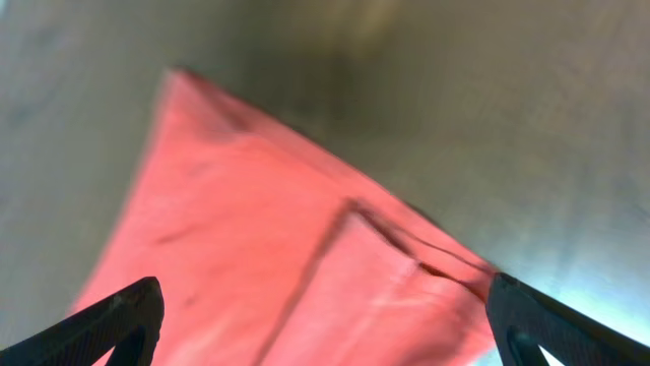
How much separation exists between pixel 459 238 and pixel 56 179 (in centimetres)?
34.2

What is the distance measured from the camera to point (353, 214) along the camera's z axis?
21.6 centimetres

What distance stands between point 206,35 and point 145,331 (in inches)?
8.76

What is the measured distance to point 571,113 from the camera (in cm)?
17.9

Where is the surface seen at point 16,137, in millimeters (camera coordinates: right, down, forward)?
(-291, -42, 311)

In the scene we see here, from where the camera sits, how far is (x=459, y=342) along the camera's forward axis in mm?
199

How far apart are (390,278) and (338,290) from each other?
1.42 inches

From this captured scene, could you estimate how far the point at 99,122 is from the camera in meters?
0.281

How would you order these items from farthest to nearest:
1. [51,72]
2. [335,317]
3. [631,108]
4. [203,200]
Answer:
1. [51,72]
2. [203,200]
3. [335,317]
4. [631,108]

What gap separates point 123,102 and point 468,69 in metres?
0.264

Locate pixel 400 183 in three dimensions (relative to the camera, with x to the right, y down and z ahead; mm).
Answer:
(49, 1, 207)

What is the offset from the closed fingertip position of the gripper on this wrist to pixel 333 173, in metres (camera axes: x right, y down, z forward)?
(0.008, -0.040, 0.125)

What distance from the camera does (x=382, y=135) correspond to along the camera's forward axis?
0.210m

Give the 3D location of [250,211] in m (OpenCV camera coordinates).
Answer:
(-0.052, 0.022, 0.239)

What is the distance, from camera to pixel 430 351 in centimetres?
20.4

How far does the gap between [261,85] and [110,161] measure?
15.3cm

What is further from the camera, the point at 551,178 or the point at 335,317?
the point at 335,317

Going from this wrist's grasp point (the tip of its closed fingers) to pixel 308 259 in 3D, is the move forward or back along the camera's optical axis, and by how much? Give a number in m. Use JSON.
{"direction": "forward", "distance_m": 0.132}

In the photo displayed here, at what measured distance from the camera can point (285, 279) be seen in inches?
9.13

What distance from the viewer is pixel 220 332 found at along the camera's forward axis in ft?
0.818

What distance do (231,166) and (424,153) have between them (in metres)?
0.136

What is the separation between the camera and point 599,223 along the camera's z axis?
0.176 m

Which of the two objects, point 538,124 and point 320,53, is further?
point 320,53

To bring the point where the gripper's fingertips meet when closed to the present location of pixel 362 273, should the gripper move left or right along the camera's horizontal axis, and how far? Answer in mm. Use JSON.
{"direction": "right", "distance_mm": 26}

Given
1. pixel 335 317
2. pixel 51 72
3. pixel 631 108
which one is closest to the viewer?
pixel 631 108

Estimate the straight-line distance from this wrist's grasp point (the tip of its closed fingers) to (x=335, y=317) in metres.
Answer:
0.139

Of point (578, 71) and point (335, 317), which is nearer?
point (578, 71)
